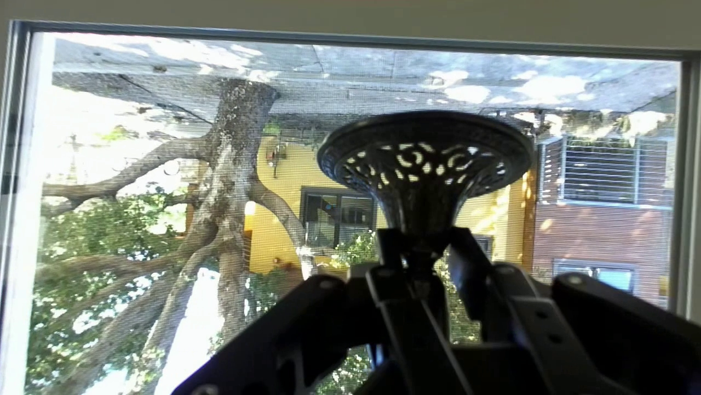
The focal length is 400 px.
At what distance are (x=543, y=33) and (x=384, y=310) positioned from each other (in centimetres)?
27.5

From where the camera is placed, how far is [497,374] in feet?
0.286

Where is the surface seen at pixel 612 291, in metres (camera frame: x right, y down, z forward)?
(0.074, 0.026, 0.116)

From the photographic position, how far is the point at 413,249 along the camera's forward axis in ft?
0.521

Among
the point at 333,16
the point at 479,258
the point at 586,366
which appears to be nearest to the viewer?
the point at 586,366

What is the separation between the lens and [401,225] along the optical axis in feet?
0.542

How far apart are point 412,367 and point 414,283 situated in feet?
0.254

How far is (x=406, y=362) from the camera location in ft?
0.266

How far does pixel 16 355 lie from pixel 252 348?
15.03 inches

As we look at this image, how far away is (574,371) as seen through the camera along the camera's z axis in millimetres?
77

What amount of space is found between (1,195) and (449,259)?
363 mm

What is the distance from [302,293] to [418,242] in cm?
6.2

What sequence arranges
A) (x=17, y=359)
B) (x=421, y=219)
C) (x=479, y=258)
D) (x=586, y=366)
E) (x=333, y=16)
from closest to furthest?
(x=586, y=366) → (x=479, y=258) → (x=421, y=219) → (x=333, y=16) → (x=17, y=359)

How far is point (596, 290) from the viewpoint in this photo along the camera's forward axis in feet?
0.376

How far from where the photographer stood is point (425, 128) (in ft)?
0.470

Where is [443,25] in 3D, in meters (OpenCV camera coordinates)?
(0.066, -0.129, 0.296)

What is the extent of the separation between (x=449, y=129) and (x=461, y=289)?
58 mm

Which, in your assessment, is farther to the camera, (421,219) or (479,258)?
(421,219)

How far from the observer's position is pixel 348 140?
0.155m

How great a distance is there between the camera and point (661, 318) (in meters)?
0.103

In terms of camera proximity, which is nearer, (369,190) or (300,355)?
(300,355)

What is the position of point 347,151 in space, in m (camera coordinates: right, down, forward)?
(-0.002, -0.019, 0.158)

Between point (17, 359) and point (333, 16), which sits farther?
point (17, 359)
